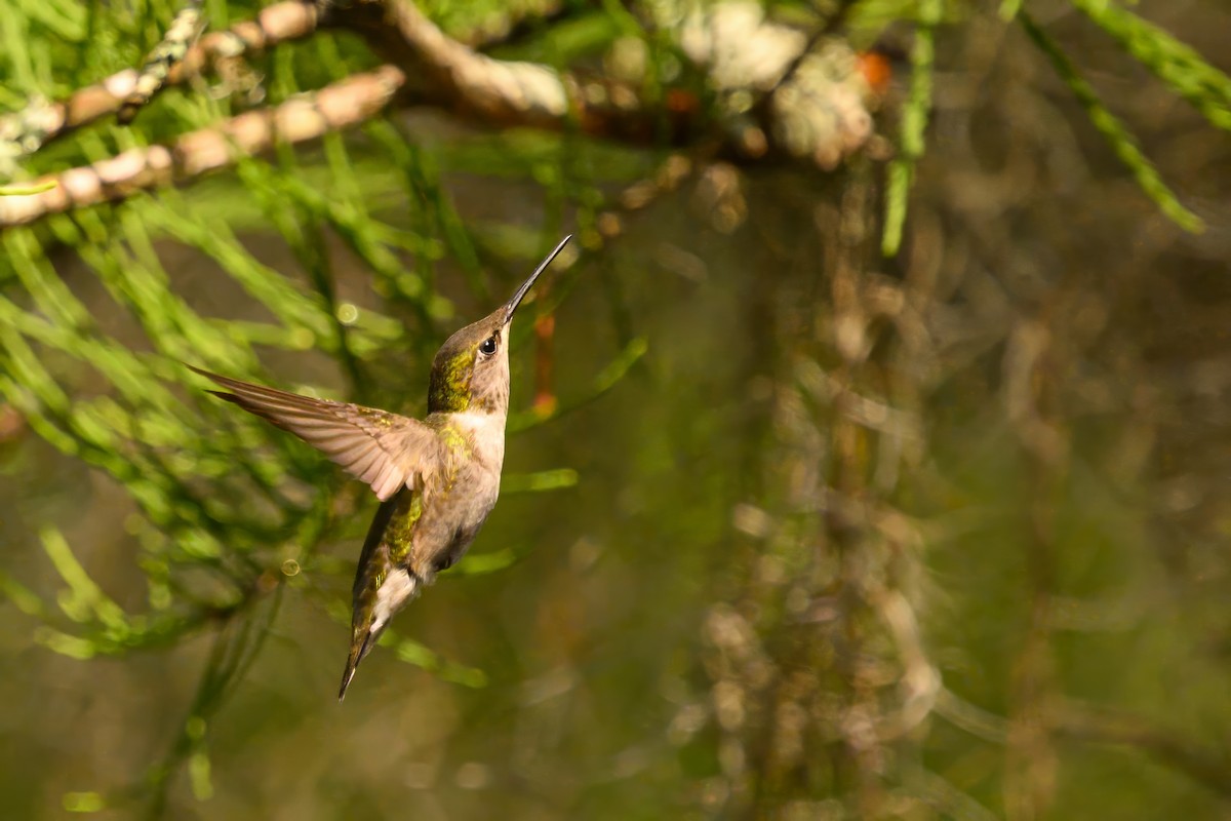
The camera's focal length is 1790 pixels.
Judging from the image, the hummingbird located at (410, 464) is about 8.8cm long.
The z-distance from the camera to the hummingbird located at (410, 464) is 29.8cm.
